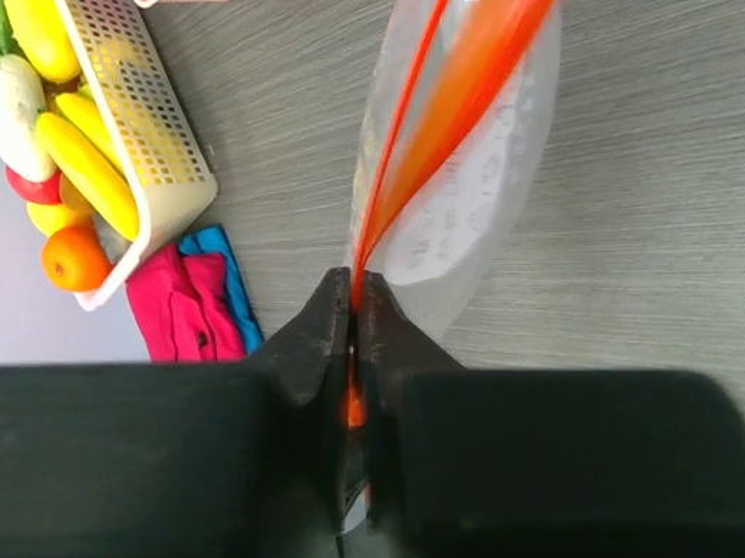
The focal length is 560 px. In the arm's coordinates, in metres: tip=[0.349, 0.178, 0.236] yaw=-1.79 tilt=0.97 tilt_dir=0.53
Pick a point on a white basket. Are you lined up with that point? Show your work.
White basket: at (168, 175)
Going straight down, the gripper lands at: (649, 189)
Offset right in the picture: about -0.410 m
Offset up in the picture: about -0.032 m, after correcting for the viewing angle (in raw pixels, the point is above the landing spot)
Picture right, in the arm's axes = (cos(yaw), sin(yaw)) = (cos(-1.79), sin(-1.79)) = (-0.217, -0.976)
Picture up, in the arm's axes = (-sin(yaw), cos(yaw)) = (0.976, -0.217)
Move = offset right * picture right + offset up * picture up = -0.410 * (-0.217, -0.976) + (-0.032) * (0.976, -0.217) = (0.058, 0.407) m
Goal = tip + move = (0.349, 0.178) + (0.058, 0.407) = (0.407, 0.585) m
Length of the move = sqrt(0.058^2 + 0.407^2) = 0.411 m
Lined up (within 0.02 m)? 0.411 >= 0.02, so no
